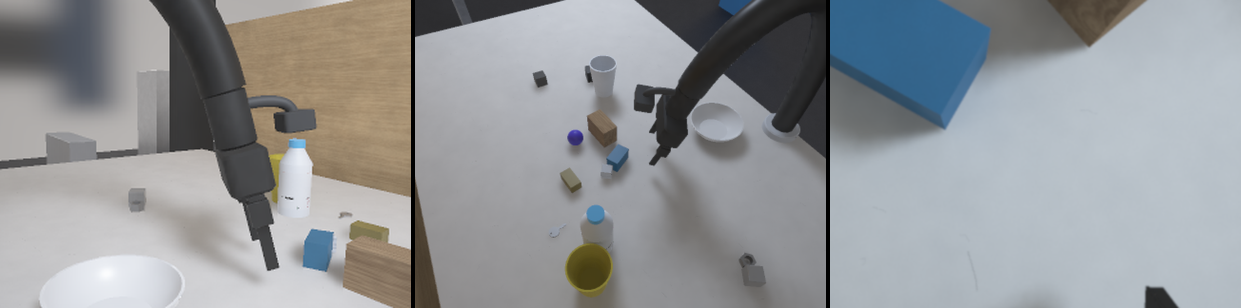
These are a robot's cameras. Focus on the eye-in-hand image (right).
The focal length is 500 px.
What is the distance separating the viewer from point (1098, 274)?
0.579 ft

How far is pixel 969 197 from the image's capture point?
17.2 centimetres

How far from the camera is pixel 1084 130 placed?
180 mm

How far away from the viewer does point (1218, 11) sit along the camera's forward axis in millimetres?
190

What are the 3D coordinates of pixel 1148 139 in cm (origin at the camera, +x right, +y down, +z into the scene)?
(4.0, -0.6, 18.3)

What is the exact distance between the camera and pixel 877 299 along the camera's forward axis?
165 millimetres

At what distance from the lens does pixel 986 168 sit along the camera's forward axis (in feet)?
0.569

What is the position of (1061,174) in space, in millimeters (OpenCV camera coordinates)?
(9, 7, 177)

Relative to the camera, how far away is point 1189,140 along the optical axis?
185 mm

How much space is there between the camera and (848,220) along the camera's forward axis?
16.6 centimetres

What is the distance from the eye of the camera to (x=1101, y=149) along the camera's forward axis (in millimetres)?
180

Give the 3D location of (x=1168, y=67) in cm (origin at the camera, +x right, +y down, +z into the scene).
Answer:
(4.9, -3.2, 18.6)
